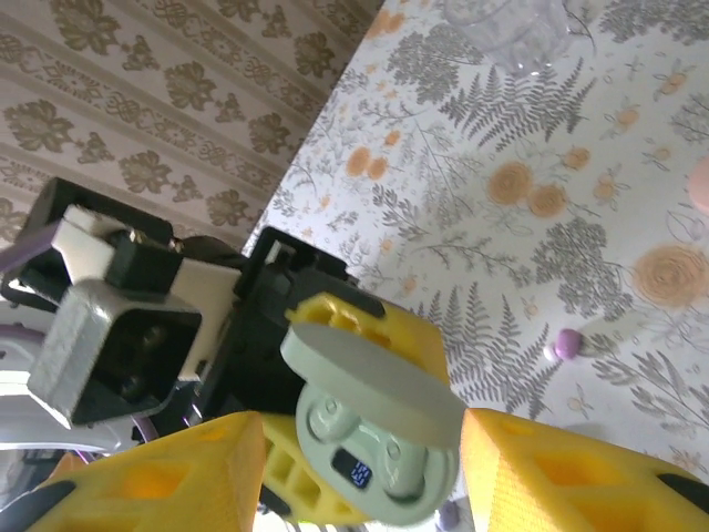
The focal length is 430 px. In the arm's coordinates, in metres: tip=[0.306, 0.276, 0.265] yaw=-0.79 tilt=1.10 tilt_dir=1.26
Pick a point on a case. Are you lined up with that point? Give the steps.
Case: pixel (388, 453)
Where the gripper would land if lowered vertically: (396, 434)
Gap right in the image ~ -0.023 m
Gap up in the image ~ -0.002 m
Image right, in the arm's axes = (cos(yaw), sin(yaw)) = (cos(-0.79), sin(-0.79)) = (0.704, -0.710)
Image up, in the arm's axes = (-sin(yaw), cos(yaw)) = (0.710, 0.704)
Move = gap right * image right + gap up * image up = -0.023 * (0.704, -0.710) + (-0.002) * (0.710, 0.704) = (-0.018, 0.015) m
Goal = tip + move = (0.306, 0.276) + (-0.018, 0.015) = (0.288, 0.291) m
Length of the move = sqrt((-0.018)**2 + 0.015**2) = 0.023 m
Lined up (within 0.02 m)? 0.023 >= 0.02, so no
